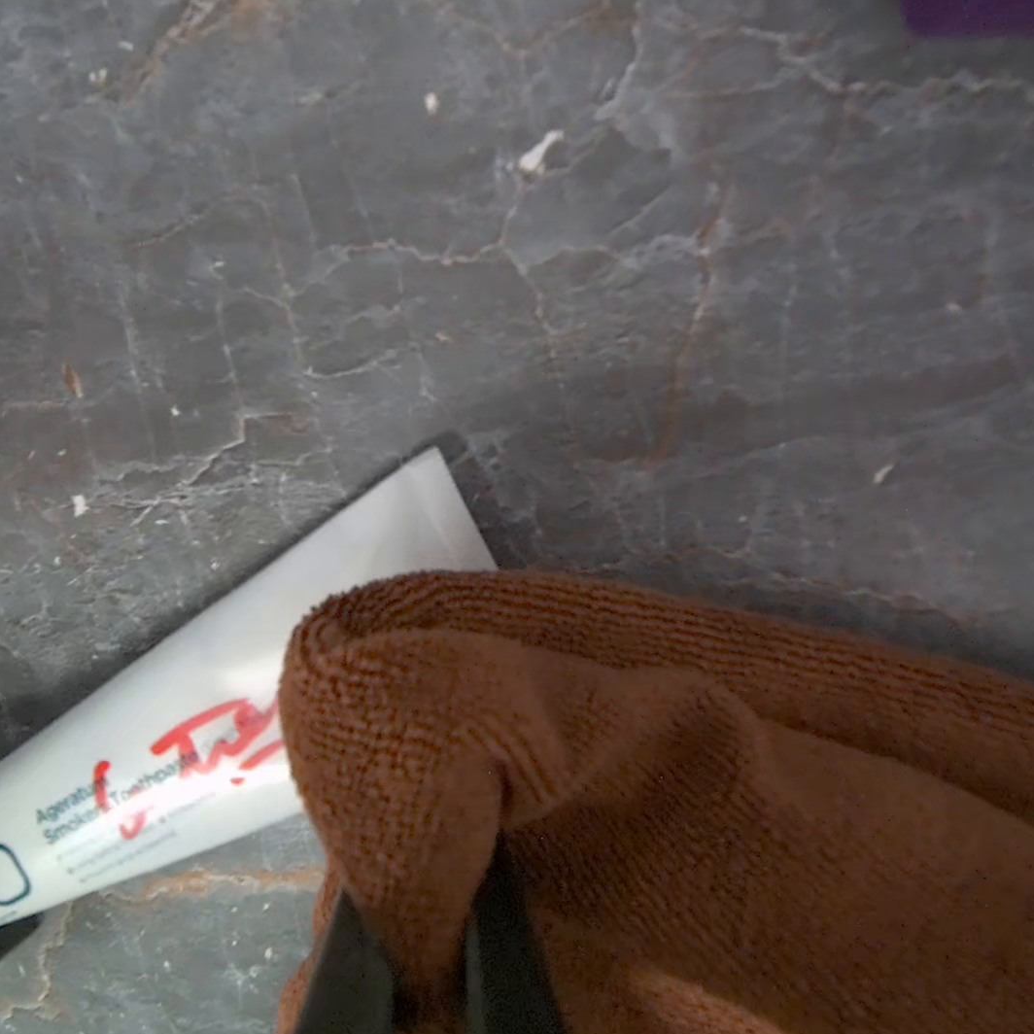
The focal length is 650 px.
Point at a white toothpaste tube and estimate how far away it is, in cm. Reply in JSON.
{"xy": [152, 775], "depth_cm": 13.0}
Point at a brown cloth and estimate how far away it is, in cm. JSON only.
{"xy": [896, 885], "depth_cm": 8.8}
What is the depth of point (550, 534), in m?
0.120
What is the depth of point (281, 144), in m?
0.117
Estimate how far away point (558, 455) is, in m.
0.117
